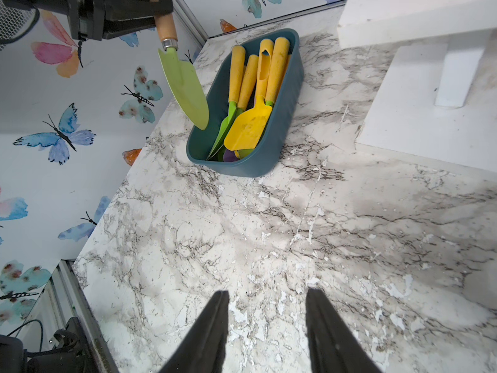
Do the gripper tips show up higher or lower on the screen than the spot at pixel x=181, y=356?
Higher.
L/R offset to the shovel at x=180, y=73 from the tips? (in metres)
Left: 0.101 m.
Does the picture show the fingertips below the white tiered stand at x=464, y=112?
Yep.
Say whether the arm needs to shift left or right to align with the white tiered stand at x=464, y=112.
Right.
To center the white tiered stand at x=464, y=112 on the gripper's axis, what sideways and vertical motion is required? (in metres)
Right: 0.210 m, up: 0.054 m.
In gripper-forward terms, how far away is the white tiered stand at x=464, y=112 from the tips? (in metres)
Approx. 0.166 m.
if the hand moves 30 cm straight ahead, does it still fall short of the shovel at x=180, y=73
Nope.
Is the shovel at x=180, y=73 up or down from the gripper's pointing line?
Up.
